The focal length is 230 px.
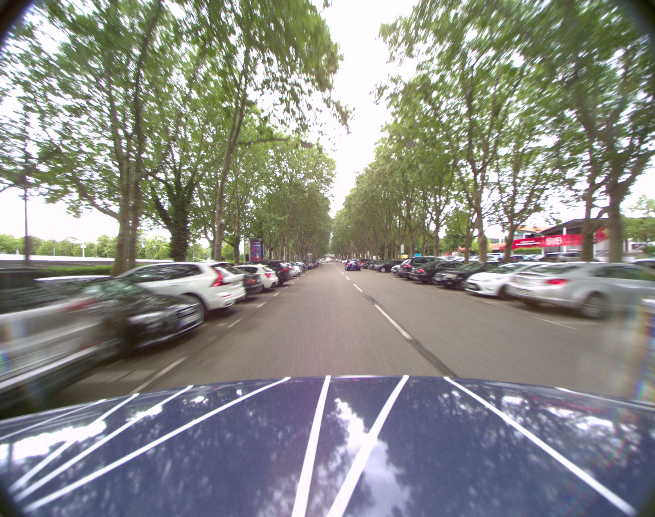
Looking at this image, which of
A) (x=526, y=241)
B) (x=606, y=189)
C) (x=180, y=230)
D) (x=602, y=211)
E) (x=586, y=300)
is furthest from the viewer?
(x=526, y=241)

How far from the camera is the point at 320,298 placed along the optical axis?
9935mm

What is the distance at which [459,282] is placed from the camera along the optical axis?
1079cm

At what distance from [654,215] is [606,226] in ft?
118

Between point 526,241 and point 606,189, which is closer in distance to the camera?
point 606,189

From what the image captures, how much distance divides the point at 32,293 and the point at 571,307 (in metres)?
9.91

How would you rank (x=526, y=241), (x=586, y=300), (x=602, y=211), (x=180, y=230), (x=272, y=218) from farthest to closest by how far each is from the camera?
(x=526, y=241) > (x=272, y=218) > (x=180, y=230) > (x=602, y=211) > (x=586, y=300)

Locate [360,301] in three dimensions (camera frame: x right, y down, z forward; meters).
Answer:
(1.21, 1.53, 8.83)

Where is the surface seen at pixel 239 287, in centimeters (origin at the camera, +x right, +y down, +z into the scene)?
(-279, 82, 722)

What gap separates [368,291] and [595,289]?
7347 millimetres

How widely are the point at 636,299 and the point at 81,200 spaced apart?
3222cm

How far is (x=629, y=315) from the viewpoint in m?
5.84

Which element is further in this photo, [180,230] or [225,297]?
[180,230]

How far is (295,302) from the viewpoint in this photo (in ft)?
29.7

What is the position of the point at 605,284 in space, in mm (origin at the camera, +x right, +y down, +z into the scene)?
(6991, 603, 5822)

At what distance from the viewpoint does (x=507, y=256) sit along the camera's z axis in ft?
74.5

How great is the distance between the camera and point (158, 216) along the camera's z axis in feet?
81.3

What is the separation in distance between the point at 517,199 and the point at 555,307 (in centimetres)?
2746

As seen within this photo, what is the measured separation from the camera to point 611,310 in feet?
19.1

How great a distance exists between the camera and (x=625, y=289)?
580 centimetres

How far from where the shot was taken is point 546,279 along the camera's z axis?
6.25 metres

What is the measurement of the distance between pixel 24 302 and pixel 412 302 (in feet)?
29.1

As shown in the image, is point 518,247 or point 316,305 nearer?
point 316,305
